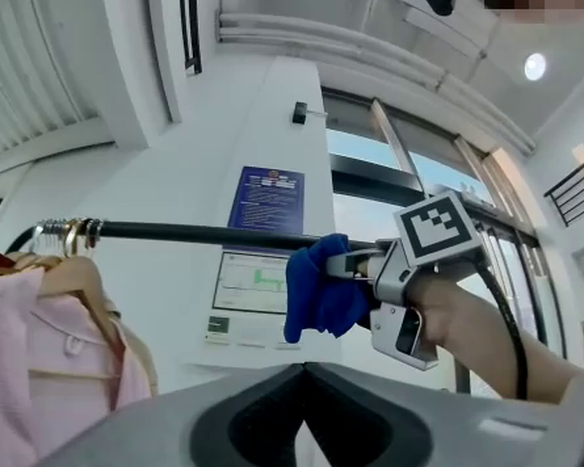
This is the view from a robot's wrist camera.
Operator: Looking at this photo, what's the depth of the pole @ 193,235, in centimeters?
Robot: Approximately 26 cm.
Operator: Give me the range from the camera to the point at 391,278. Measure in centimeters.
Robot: Approximately 16 cm.
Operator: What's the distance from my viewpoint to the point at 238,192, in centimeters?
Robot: The point at 238,192 sits about 86 cm away.
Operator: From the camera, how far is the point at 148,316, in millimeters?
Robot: Its depth is about 549 mm.
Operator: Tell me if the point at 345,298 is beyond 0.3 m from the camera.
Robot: No.
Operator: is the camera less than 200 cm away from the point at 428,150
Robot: No.
